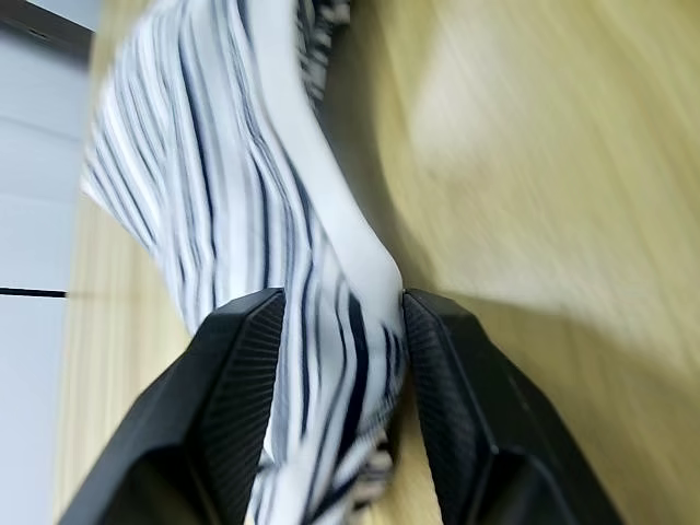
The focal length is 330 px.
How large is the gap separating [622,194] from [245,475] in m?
0.10

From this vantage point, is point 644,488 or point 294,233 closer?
point 644,488

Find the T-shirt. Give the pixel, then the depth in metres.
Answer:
[253,197], 0.135 metres

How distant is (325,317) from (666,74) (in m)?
0.10

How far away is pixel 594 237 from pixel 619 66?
4.1 cm

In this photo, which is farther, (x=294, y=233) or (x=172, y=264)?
(x=172, y=264)

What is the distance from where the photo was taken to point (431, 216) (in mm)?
105

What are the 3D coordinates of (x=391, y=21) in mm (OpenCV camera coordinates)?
(15, -98, 125)

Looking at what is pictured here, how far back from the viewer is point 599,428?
72 millimetres

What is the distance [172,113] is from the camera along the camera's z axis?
153 mm

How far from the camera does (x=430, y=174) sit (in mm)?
107

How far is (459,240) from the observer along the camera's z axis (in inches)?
3.83

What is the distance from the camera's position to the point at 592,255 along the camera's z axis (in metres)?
0.08

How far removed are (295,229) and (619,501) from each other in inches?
4.54

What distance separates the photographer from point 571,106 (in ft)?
0.27

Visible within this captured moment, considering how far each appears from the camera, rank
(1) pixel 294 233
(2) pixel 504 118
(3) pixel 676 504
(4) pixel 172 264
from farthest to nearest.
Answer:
1. (4) pixel 172 264
2. (1) pixel 294 233
3. (2) pixel 504 118
4. (3) pixel 676 504

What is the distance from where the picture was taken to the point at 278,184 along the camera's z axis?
0.13 metres

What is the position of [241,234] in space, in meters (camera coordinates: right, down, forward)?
(-0.047, -0.020, 0.141)
